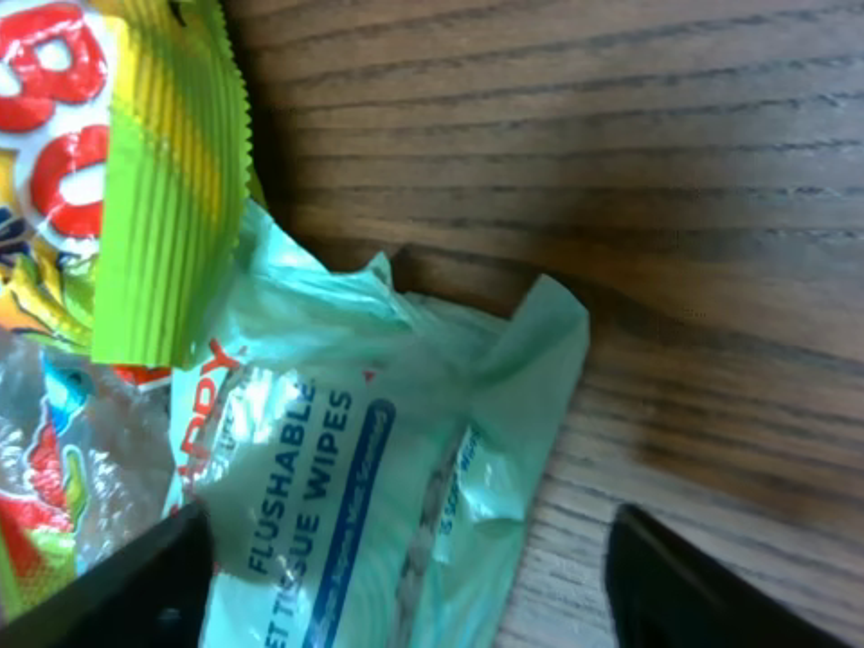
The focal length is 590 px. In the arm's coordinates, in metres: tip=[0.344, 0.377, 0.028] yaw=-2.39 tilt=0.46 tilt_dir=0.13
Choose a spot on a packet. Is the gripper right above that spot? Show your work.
Packet: pixel (369, 402)
Going straight down, the gripper lands at: (407, 533)
Gap right in the image ≈ -0.008 m
Gap up in the image ≈ 0.021 m
Image right, in the arm's axes = (cos(yaw), sin(yaw)) = (cos(-2.39), sin(-2.39)) = (-0.731, -0.683)
Image up, in the arm's axes = (-sin(yaw), cos(yaw)) = (0.683, -0.731)
Move = gap right · image right + gap up · image up = -0.008 · (-0.731, -0.683) + 0.021 · (0.683, -0.731) = (0.020, -0.010) m
New position = tip + move = (0.344, 0.377) + (0.020, -0.010) = (0.364, 0.367) m
Length of the move = √(0.020² + (-0.010)²) = 0.022 m
Lined up (within 0.02 m)? 0.022 ≥ 0.02, so no
